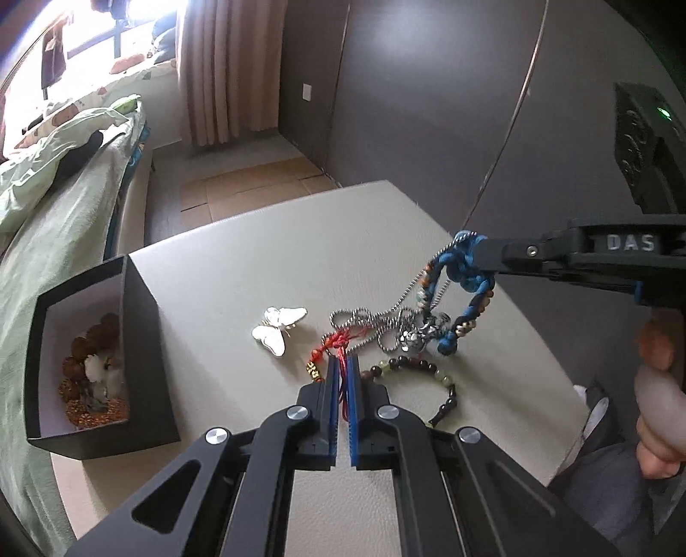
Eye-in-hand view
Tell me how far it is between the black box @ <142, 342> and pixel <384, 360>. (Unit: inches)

6.2

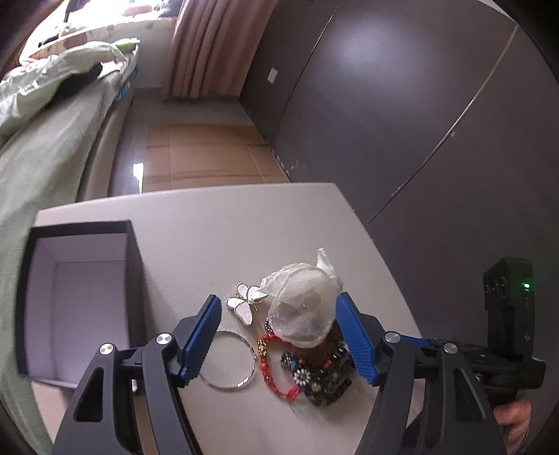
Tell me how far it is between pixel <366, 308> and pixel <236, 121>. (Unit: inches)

53.6

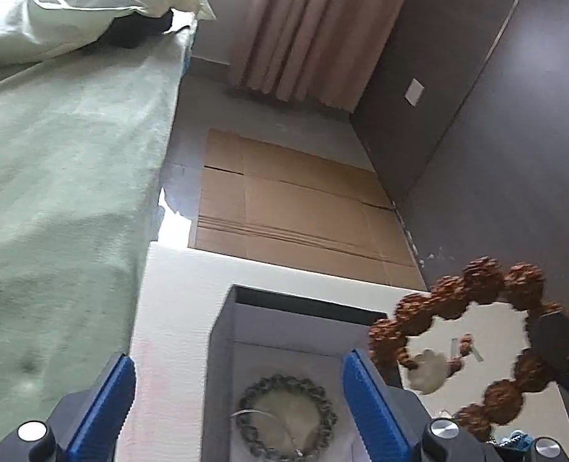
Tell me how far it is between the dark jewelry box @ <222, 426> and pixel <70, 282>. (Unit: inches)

5.9

